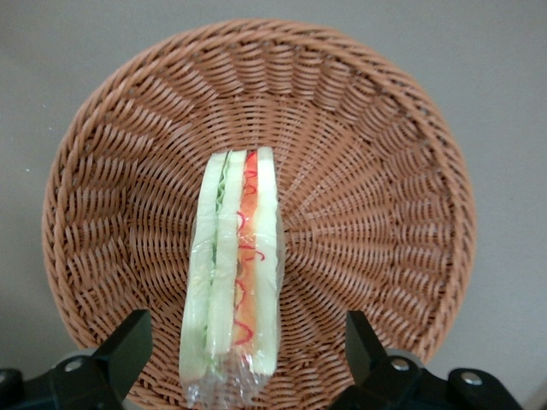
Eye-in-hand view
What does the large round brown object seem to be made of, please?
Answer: Woven wicker or rattan
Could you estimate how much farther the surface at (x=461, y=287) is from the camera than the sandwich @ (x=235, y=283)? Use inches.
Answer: ~2.1 in
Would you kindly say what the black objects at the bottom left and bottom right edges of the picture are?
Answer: They appear to be the two fingers of the gripper.
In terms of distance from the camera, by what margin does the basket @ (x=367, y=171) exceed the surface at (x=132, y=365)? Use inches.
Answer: ~5.2 in
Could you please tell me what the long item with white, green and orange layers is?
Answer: It appears to be a sandwich in clear plastic wrapping.
